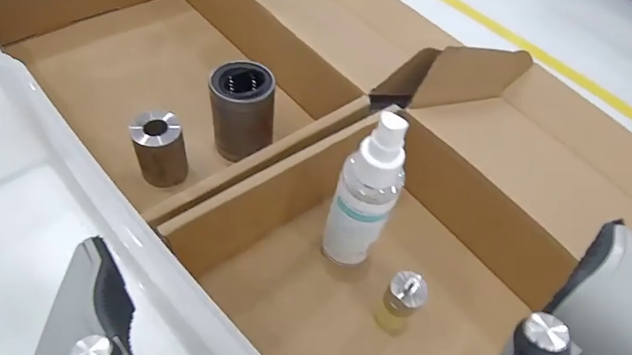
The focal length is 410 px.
### If you widened the canvas to add room next to the grey steel cylinder near (x=158, y=146) on the side away from the white spray bottle near (x=365, y=196), which edge would you extend, right or left?
left

### If a visual-servo error is the grey steel cylinder near (x=158, y=146)'s pixel position minus the white spray bottle near (x=365, y=196)'s, does the x part of that error point left or right?
left

